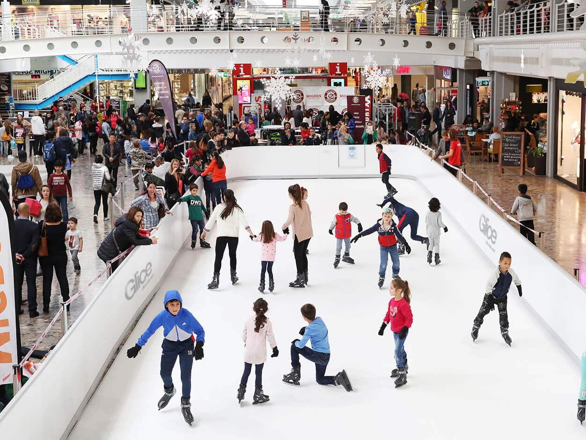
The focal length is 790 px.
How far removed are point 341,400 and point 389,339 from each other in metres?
1.86

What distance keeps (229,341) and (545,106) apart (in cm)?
2091

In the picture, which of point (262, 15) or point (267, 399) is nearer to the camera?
point (267, 399)

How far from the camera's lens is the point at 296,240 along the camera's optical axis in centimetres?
1158

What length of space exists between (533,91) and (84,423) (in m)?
23.1

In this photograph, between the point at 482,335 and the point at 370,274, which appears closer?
the point at 482,335

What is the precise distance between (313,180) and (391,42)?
9.08 metres

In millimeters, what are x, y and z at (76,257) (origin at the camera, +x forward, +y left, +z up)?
(11880, 3235, -559)

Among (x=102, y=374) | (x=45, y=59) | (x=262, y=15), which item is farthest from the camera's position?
(x=262, y=15)

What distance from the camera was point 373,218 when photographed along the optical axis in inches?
659

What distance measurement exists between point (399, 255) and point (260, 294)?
3.36 m

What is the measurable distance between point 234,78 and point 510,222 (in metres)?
21.7

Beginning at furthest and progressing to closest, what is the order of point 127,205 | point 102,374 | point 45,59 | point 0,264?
1. point 45,59
2. point 127,205
3. point 102,374
4. point 0,264

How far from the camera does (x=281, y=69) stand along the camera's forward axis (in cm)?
3993

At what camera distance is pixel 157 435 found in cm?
727

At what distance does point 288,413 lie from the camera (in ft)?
25.0

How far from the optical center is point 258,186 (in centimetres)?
2158

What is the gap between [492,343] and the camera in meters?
9.42

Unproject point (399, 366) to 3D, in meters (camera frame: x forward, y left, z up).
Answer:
(8.21, -1.12, -1.53)

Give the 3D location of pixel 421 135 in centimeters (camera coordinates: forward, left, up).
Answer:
(2823, -464, 305)

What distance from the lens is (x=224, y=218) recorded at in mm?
11496

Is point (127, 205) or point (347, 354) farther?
point (127, 205)

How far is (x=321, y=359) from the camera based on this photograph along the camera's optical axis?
26.3 ft
